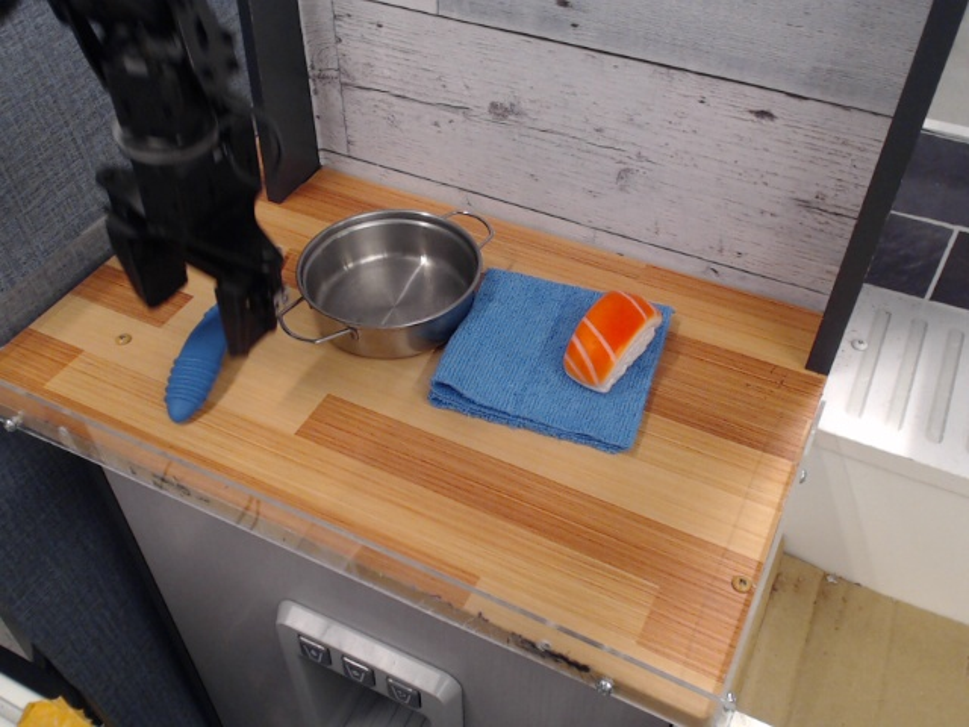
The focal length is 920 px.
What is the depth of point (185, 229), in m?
0.387
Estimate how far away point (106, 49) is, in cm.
33.9
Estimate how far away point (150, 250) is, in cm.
43.2
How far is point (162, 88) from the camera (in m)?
0.340
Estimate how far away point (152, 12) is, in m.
0.305
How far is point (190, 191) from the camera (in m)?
0.375
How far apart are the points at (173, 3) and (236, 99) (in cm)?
7.4
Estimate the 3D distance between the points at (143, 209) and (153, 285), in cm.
5.4
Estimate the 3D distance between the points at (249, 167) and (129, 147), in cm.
5.7
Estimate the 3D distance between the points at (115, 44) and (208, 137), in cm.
4.6
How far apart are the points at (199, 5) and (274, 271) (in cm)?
11.1
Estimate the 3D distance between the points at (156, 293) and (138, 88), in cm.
13.1
